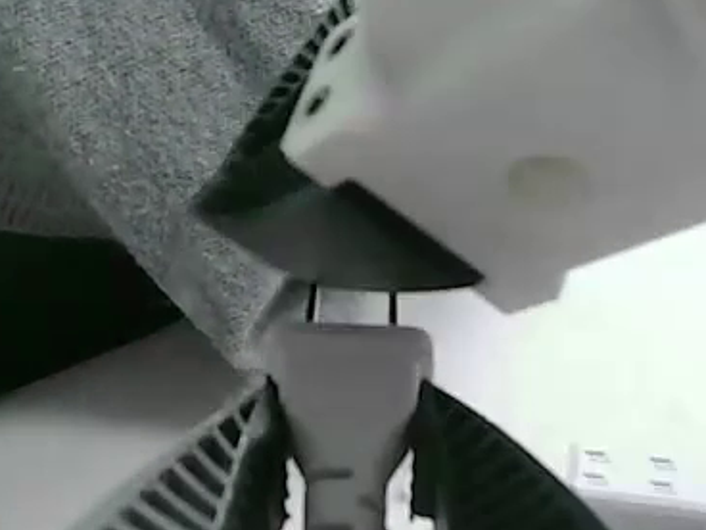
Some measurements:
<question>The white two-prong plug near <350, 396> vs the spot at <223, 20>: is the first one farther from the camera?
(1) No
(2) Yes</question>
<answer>1</answer>
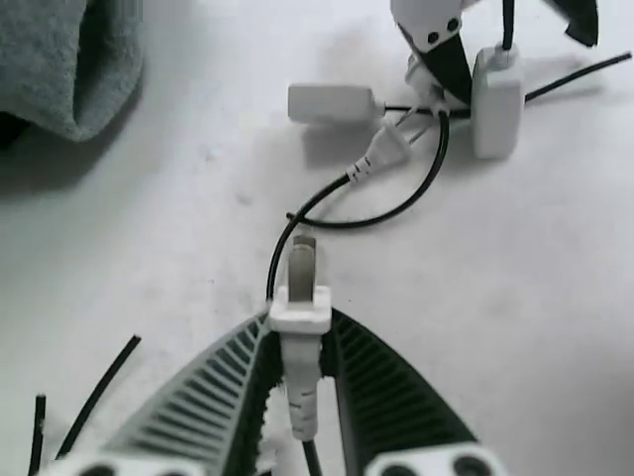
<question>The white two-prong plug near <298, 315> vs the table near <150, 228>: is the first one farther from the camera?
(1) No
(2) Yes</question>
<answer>1</answer>
